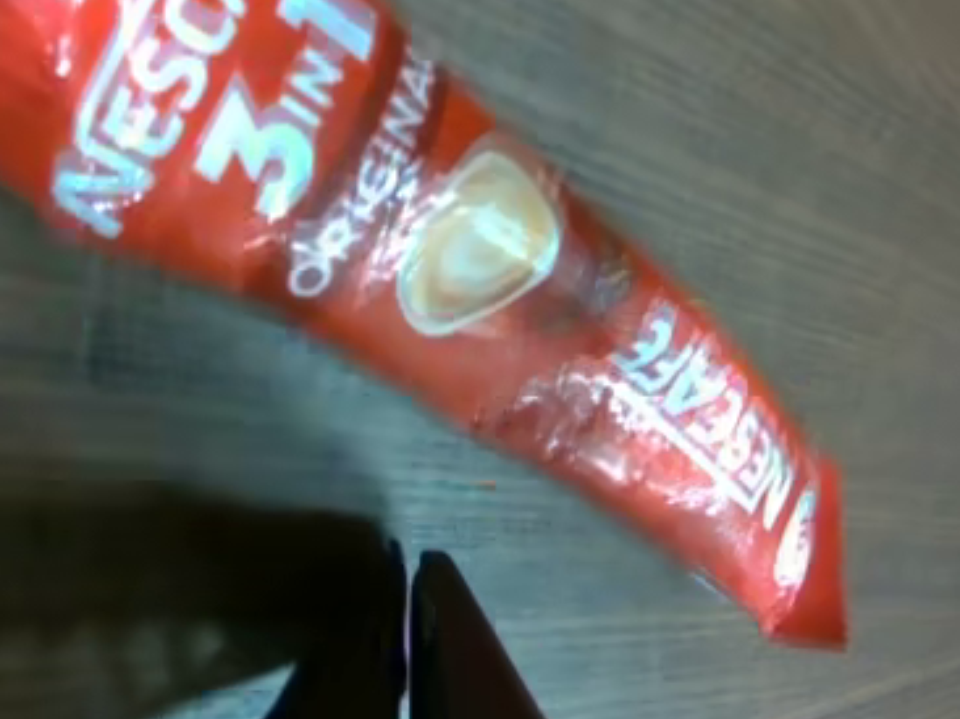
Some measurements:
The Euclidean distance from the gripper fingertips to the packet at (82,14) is 0.068 m.
